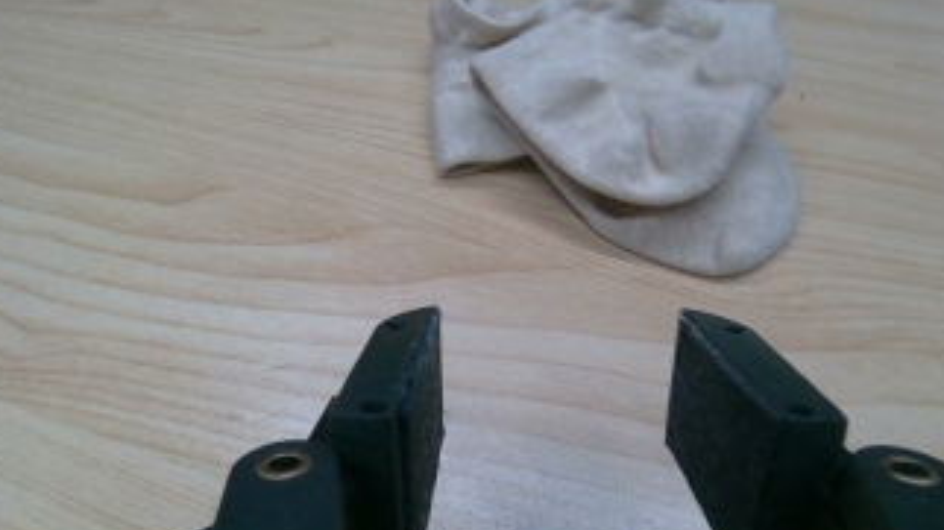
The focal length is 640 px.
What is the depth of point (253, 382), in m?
0.149
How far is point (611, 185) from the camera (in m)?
0.169
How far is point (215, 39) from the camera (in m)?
0.258
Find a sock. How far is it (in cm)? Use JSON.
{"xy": [634, 86], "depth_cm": 18.3}
